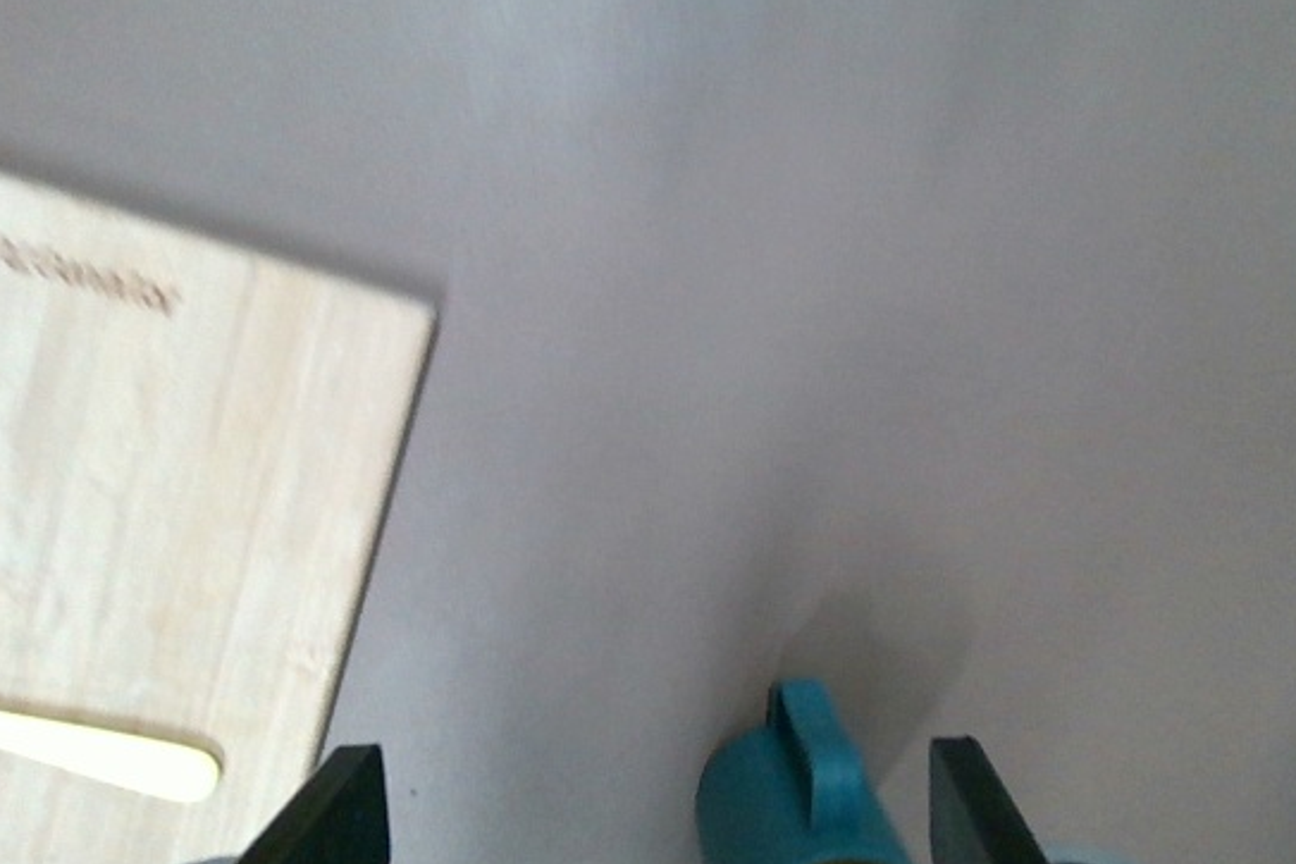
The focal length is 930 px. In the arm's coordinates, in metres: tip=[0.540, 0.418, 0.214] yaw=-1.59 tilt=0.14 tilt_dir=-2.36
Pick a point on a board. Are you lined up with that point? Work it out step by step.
Board: pixel (182, 404)
Spot straight below the gripper: (636, 454)
Offset right in the picture ≈ -0.161 m
Offset up in the picture ≈ 0.031 m
Picture right, in the arm's axes = (cos(yaw), sin(yaw)) = (cos(-1.59), sin(-1.59)) = (-0.019, -1.000)
Picture up, in the arm's axes = (-sin(yaw), cos(yaw)) = (1.000, -0.019)
Move = offset right × picture right + offset up × picture up = -0.161 × (-0.019, -1.000) + 0.031 × (1.000, -0.019) = (0.034, 0.160) m
New position = tip + move = (0.540, 0.418) + (0.034, 0.160) = (0.574, 0.578) m
Distance to move = √(0.034² + 0.160²) = 0.164 m
Lined up (within 0.02 m)? 0.164 ≥ 0.02, so no
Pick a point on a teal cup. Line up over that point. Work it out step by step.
Teal cup: pixel (788, 838)
Spot straight below the gripper: (636, 454)
Offset right in the picture ≈ 0.046 m
Offset up in the picture ≈ -0.117 m
Picture right, in the arm's axes = (cos(yaw), sin(yaw)) = (cos(-1.59), sin(-1.59)) = (-0.019, -1.000)
Picture up, in the arm's axes = (-sin(yaw), cos(yaw)) = (1.000, -0.019)
Move = offset right × picture right + offset up × picture up = 0.046 × (-0.019, -1.000) + (-0.117) × (1.000, -0.019) = (-0.118, -0.044) m
New position = tip + move = (0.540, 0.418) + (-0.118, -0.044) = (0.422, 0.374) m
Distance to move = √((-0.118)² + (-0.044)²) = 0.126 m
Lined up before moving (within 0.02 m)? 0.126 ≥ 0.02, so no
